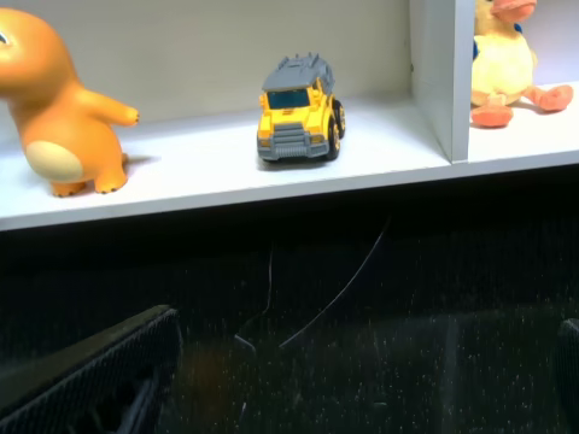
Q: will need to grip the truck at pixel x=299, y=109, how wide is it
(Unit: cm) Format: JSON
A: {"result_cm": 7.3}
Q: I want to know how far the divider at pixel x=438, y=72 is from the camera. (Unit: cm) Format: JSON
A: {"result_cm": 30.3}
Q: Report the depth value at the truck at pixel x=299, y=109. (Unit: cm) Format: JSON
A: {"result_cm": 31.4}
